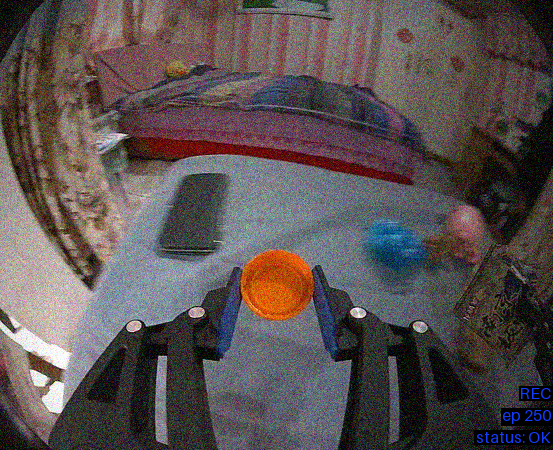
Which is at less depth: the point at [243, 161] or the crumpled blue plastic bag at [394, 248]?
I'd say the crumpled blue plastic bag at [394, 248].
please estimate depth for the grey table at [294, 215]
11.7 in or so.
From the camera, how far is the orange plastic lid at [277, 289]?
Around 4.6 in.
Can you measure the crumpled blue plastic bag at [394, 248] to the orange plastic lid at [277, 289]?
Around 7.3 in.
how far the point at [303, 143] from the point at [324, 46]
About 86.0 in.
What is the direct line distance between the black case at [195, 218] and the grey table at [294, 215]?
That's roughly 5.3 in.
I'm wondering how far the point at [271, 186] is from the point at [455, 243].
Roughly 12.9 in in a straight line.
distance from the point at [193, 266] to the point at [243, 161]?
It comes to 9.6 in.
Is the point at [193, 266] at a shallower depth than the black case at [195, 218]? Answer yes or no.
yes
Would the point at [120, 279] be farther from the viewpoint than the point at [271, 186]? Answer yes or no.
no
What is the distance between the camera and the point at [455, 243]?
Approximately 10.2 in.
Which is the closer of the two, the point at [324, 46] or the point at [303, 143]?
The point at [303, 143] is nearer the lens.
